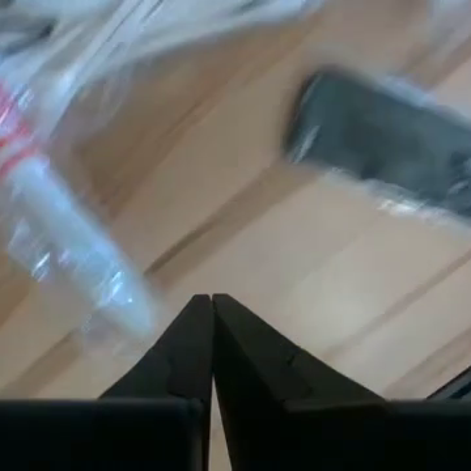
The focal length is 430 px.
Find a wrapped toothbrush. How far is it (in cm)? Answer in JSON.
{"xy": [18, 177], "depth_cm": 11.9}
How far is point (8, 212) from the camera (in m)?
0.123
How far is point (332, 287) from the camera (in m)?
0.158
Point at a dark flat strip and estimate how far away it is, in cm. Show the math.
Pixel: (435, 156)
Edge pixels: (418, 207), (454, 112)
Apparent span = √((454 − 418)² + (207 − 112)²) = 102 px
True span ≈ 3.3 cm
Distance = focal length × true span / apparent span = 430 × 3.3 / 102 = 13.9 cm
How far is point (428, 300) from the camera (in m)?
0.170
